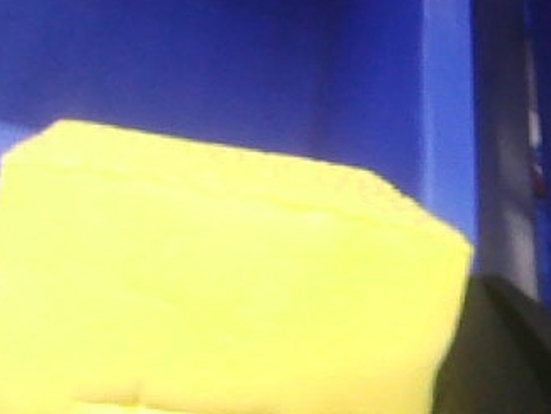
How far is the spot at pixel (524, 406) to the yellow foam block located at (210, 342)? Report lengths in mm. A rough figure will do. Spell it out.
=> Thirty-one millimetres.
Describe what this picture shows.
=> A large, bright yellow block-like object with angled edges fills the lower part of the view, with a smooth blue surface behind it and dark shapes at the right.
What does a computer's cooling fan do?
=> It moves air to carry heat away from the parts inside.
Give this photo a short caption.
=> Yellow block up close against blue
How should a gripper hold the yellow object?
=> Gently, by its opposite sides
